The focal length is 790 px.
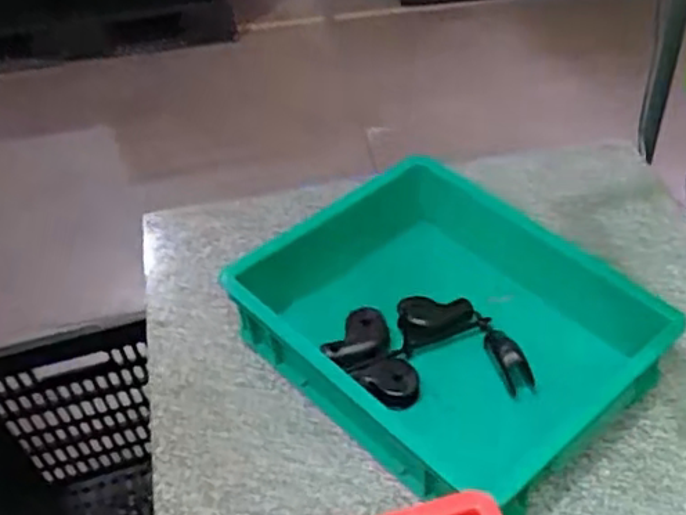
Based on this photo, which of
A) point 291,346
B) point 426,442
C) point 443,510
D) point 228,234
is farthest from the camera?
point 228,234

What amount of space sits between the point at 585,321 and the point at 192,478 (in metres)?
0.374

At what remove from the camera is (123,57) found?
274.2 cm

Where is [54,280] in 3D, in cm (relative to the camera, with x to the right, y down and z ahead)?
(-77.1, 7.0, 225.4)

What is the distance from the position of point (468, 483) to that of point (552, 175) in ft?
1.502

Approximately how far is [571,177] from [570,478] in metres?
0.384

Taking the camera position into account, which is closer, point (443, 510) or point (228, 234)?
point (443, 510)

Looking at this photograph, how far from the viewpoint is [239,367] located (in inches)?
29.54

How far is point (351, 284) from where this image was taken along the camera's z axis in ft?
2.748

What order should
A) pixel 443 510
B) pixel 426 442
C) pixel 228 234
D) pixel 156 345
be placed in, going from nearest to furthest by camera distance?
pixel 443 510, pixel 426 442, pixel 156 345, pixel 228 234

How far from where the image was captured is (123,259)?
219.3 centimetres

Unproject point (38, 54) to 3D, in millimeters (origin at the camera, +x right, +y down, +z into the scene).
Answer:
(-938, -623, 2667)

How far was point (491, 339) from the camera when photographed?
2.301 feet

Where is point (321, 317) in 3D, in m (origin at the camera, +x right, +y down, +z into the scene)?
(-0.020, 0.065, 0.840)

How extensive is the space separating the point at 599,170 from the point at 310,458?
48.2 centimetres

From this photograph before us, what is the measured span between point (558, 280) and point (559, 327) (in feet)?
0.145

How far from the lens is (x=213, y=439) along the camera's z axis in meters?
0.694

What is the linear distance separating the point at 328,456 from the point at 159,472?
0.143 m

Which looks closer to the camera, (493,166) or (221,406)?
(221,406)

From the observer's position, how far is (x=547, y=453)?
57.3 cm

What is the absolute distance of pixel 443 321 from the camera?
0.731m

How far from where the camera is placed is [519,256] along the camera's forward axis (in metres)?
0.750
